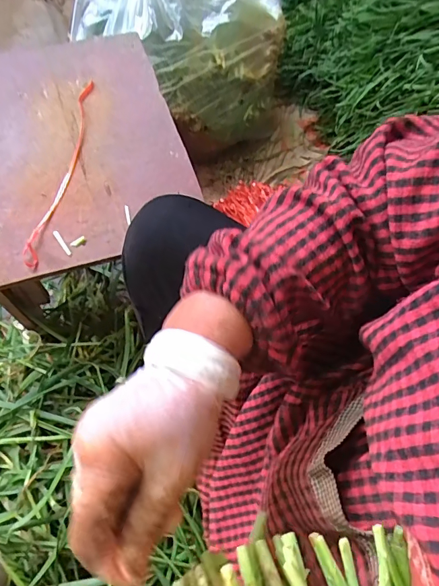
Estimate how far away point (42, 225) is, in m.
0.597
